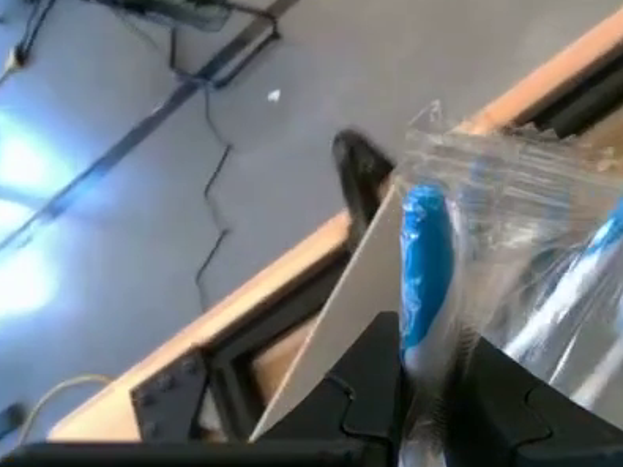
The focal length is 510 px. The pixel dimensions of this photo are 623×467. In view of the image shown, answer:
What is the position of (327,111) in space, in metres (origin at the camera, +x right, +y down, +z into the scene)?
(0.049, -0.341, 1.454)

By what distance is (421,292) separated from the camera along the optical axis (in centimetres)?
7.2

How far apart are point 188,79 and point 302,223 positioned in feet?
2.451

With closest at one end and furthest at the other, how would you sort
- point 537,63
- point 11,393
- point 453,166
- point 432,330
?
point 432,330
point 453,166
point 537,63
point 11,393

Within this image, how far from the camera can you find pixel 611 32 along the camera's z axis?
0.763 feet

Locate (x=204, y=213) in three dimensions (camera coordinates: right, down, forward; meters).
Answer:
(-0.320, -0.058, 1.608)

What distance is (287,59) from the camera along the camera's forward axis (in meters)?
1.594

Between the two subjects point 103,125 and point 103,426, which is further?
point 103,125

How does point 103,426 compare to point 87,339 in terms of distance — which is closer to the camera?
point 103,426

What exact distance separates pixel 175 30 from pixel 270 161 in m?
0.733

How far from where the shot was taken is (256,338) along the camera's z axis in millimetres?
288

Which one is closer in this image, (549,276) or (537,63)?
(549,276)

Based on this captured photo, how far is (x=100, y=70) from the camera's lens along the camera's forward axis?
2142mm

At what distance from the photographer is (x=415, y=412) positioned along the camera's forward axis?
79mm

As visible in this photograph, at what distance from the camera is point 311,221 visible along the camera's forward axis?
4.524ft

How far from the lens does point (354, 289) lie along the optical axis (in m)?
0.195

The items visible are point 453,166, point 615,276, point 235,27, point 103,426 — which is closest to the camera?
point 615,276

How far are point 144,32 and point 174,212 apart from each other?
0.806 metres

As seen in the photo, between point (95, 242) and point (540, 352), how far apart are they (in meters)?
1.893

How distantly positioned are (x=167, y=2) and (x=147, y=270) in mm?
785

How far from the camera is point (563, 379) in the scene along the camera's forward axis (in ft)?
0.494

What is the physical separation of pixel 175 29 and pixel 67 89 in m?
0.633

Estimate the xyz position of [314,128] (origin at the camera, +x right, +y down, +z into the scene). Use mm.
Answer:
(14, -293, 1461)
